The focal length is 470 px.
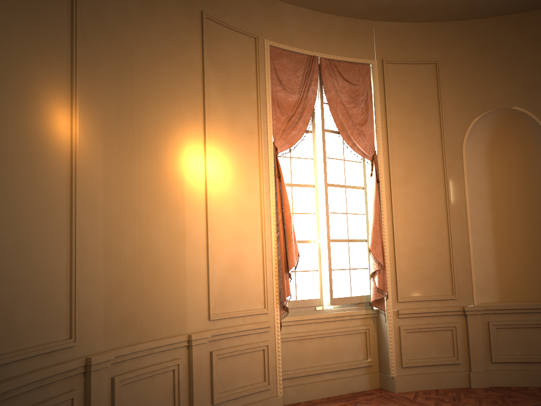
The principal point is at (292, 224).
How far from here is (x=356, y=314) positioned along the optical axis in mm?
5268

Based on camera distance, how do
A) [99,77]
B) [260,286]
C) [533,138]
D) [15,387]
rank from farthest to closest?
[533,138] > [260,286] > [99,77] > [15,387]

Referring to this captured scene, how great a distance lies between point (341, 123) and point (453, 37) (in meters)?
1.79

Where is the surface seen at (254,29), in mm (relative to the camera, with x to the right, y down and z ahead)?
(-381, -1993, 4796)

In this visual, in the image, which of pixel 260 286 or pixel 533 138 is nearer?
pixel 260 286

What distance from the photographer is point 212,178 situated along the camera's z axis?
4234 millimetres

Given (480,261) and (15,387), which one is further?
(480,261)

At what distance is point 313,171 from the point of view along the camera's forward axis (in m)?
5.27

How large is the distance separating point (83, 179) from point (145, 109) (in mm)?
899

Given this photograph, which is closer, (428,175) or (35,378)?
(35,378)

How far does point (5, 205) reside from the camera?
2.41 m

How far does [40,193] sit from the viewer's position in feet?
8.79

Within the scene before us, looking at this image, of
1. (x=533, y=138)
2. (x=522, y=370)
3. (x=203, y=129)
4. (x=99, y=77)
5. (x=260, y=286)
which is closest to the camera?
(x=99, y=77)

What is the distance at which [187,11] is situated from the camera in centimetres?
419

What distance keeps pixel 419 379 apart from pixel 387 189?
214 centimetres

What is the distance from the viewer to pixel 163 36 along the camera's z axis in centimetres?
392

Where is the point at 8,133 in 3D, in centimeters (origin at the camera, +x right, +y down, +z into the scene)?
(-149, -48, 246)

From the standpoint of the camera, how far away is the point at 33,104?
2665mm

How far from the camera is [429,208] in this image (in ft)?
17.7

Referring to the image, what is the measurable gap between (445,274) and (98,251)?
3.77m

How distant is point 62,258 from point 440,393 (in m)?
4.02

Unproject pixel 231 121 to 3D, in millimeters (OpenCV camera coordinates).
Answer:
(-578, -987, 4477)

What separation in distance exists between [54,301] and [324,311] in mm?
2991
